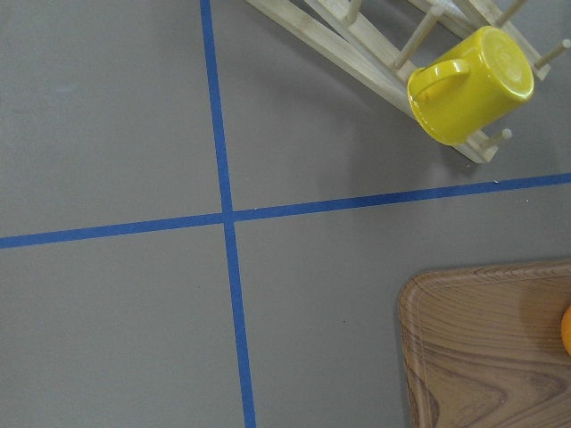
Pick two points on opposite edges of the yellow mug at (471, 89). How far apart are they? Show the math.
Physical span ≈ 6.5 cm
Edges: (447, 51), (492, 121)
Apparent span = √((492 − 447)² + (121 − 51)²) = 83 px
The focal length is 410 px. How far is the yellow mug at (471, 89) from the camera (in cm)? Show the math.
Depth = focal length × physical span / apparent span = 410 × 6.5 / 83 = 32.1 cm
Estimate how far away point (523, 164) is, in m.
0.412
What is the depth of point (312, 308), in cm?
38.7
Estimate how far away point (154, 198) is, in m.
0.390
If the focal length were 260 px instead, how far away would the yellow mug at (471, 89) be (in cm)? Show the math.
Depth = focal length × physical span / apparent span = 260 × 6.5 / 83 = 20.4 cm
